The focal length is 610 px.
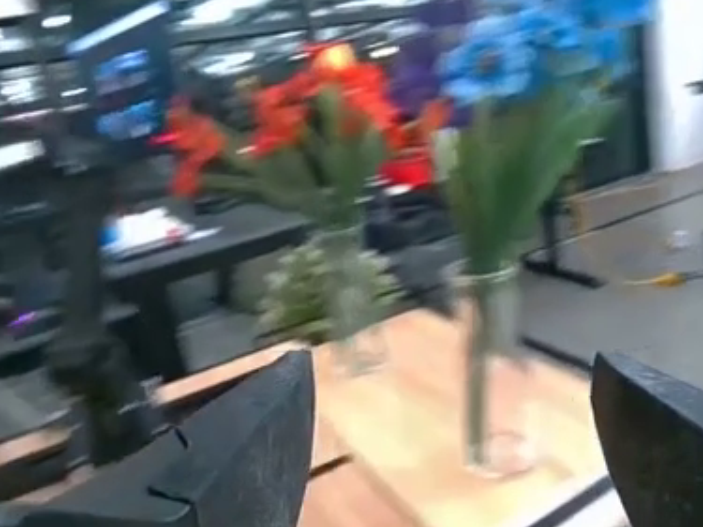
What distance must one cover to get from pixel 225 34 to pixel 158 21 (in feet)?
8.011

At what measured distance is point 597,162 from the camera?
4.286 metres

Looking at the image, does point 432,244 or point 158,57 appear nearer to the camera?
point 158,57

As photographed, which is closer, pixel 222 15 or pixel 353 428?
pixel 353 428

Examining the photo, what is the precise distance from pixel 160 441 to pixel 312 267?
2.454 ft

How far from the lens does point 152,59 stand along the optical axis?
1.317 meters

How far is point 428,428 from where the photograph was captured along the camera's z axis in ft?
1.569

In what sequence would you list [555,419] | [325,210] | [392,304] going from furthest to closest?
[392,304] → [325,210] → [555,419]

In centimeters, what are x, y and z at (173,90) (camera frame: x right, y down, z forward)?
(-36.0, -35.2, 128.1)

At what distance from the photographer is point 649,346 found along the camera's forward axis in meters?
2.551

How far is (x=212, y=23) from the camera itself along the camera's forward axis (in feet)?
11.560

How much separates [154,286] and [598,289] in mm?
2652

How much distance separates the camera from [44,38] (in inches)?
128.09

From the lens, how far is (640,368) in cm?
9.0

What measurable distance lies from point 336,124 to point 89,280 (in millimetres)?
452

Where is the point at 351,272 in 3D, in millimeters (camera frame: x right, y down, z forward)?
(2, 9, 572)

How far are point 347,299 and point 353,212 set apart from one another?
0.082m

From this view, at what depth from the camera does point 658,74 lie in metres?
4.149

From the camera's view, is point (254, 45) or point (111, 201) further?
point (254, 45)

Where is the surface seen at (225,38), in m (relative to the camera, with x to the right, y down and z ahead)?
(-0.708, -1.286, 3.558)

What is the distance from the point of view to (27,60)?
3249 millimetres

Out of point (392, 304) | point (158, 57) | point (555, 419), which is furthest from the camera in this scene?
point (158, 57)

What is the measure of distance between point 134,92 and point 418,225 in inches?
87.72
